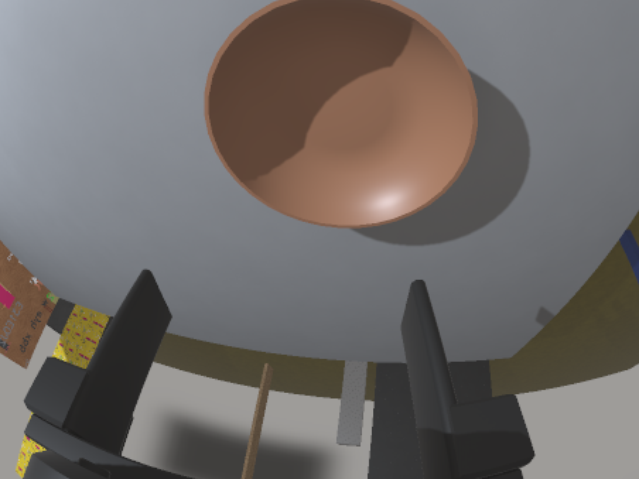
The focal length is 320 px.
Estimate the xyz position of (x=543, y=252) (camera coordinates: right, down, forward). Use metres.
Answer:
(0.224, 0.019, 0.264)

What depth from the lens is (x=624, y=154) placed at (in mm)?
162

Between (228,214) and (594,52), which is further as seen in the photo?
(228,214)

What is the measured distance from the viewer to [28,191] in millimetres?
324

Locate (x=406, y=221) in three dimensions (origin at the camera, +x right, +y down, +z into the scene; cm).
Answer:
(7.2, -1.5, 25.6)

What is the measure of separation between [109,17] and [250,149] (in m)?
0.14

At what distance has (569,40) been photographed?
11.7cm

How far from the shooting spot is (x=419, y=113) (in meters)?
0.17

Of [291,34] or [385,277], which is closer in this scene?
[291,34]

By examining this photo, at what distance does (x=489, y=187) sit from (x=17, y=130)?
49.1 centimetres

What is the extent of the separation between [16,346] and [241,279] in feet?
2.68

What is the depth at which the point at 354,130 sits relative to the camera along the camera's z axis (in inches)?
7.59

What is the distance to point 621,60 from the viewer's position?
0.365 ft

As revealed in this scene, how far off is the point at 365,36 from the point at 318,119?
6.3 centimetres

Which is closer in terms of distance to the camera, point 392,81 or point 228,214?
point 392,81

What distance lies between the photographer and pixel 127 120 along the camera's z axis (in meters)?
0.21

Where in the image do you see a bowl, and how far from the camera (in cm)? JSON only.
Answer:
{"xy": [341, 109], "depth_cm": 18.2}

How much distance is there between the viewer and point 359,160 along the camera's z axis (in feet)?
0.69
